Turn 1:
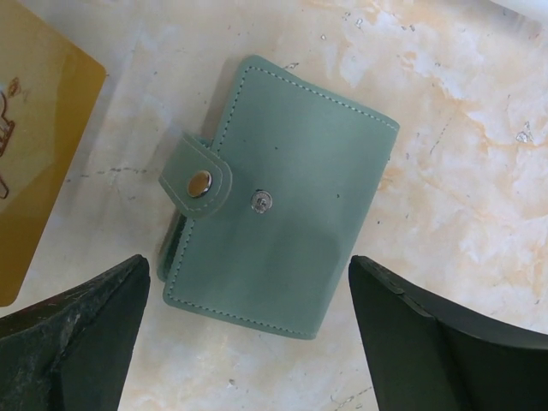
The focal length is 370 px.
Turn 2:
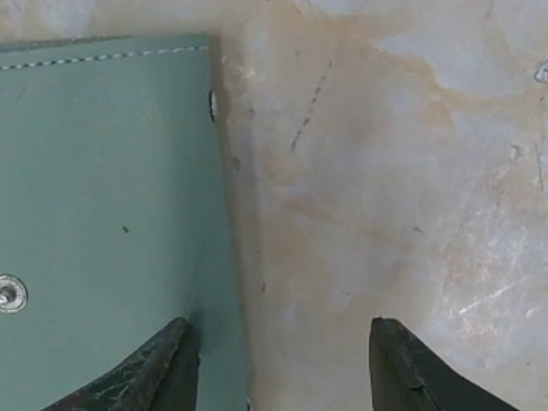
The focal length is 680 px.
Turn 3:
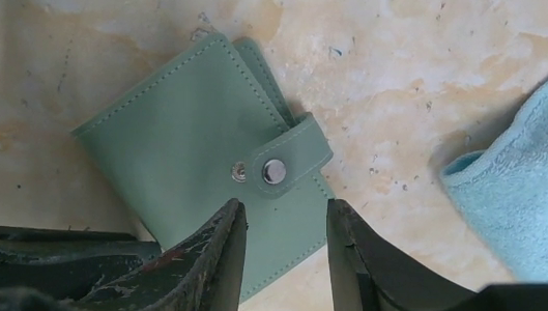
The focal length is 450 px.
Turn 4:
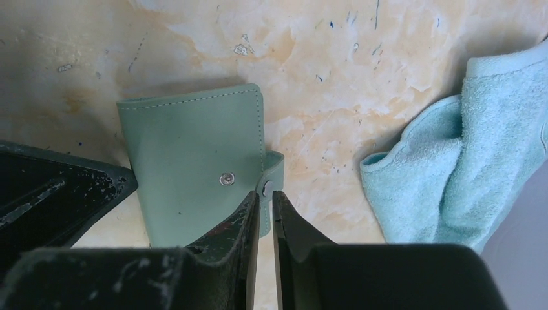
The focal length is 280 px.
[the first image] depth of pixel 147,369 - 0.163 meters
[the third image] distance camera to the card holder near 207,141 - 0.180 meters
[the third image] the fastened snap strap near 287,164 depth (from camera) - 0.180 meters
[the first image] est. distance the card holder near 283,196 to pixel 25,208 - 0.091 meters
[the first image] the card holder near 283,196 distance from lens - 0.153 meters
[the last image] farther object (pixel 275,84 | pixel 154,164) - pixel 275,84
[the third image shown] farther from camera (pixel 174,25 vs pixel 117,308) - pixel 174,25
